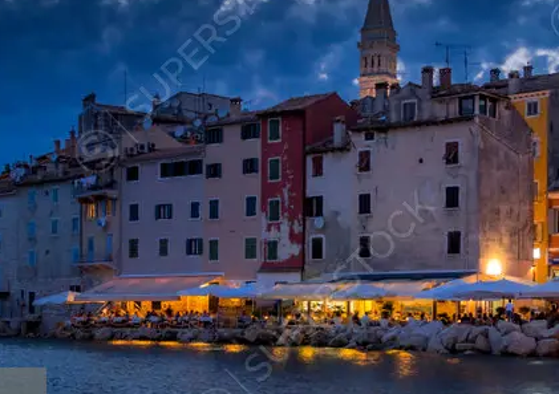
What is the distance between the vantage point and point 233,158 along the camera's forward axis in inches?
2662

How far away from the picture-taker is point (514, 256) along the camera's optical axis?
60.5m

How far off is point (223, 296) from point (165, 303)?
10793 millimetres

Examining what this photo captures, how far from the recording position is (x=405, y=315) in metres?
60.3

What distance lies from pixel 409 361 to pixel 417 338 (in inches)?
238

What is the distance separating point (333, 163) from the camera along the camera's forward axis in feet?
210

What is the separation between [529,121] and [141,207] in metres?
22.2

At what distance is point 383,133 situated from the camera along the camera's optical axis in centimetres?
6198

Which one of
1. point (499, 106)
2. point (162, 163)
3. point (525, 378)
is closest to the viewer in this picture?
point (525, 378)

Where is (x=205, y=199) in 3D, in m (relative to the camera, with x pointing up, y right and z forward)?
(-0.13, -3.90, 69.22)

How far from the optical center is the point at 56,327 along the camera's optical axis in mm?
77662

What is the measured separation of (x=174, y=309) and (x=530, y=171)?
21.3 metres

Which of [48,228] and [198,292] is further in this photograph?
[48,228]

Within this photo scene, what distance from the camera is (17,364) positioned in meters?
50.3

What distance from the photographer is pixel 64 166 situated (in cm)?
8018

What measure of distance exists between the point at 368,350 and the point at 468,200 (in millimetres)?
8548

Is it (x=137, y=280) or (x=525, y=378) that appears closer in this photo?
(x=525, y=378)

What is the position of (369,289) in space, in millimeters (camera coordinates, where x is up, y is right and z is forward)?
(-3900, 3808, 55509)

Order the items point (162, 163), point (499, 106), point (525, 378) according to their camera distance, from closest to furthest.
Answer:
1. point (525, 378)
2. point (499, 106)
3. point (162, 163)

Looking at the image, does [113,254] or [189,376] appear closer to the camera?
[189,376]

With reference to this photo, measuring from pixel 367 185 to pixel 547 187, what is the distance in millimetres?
8758

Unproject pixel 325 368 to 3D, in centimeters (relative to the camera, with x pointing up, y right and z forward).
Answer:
(-556, 152, 4312)

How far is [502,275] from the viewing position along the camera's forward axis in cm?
5917
